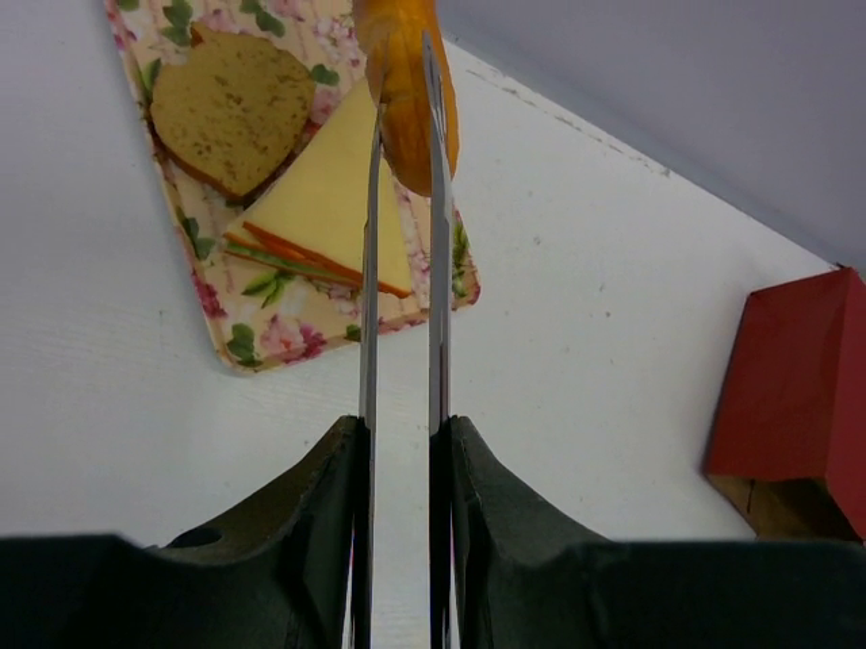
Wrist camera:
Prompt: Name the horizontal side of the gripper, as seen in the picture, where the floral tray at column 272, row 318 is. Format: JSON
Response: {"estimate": "left"}

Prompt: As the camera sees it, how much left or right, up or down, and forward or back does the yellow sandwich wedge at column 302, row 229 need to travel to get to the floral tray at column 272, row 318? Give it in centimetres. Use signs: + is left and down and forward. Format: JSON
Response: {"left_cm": 2.9, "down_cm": 5.4, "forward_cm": 3.4}

